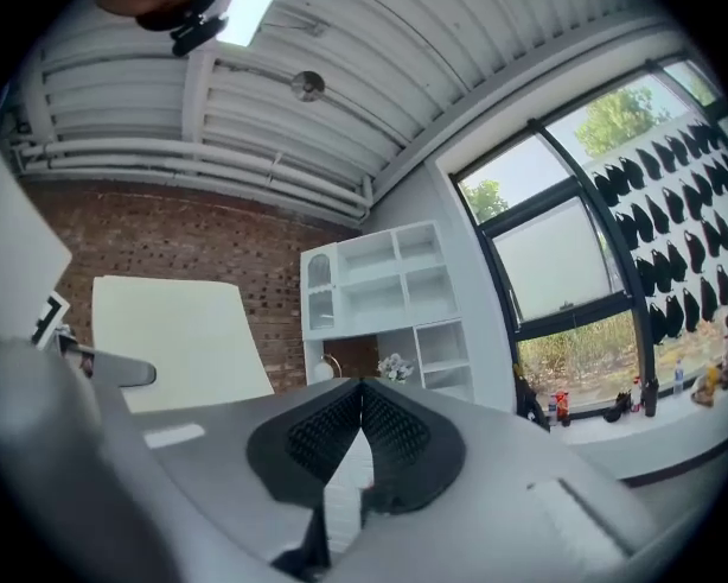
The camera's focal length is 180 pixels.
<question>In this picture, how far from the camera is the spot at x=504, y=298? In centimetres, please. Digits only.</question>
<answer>109.6</answer>
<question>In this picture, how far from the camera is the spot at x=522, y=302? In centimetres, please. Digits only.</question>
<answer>105.7</answer>
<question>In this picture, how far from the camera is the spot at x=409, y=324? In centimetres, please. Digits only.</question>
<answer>96.5</answer>
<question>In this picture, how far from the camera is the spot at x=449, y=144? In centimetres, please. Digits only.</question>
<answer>119.8</answer>
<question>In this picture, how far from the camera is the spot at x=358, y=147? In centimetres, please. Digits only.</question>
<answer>143.1</answer>
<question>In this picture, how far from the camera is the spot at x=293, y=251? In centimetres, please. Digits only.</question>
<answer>150.8</answer>
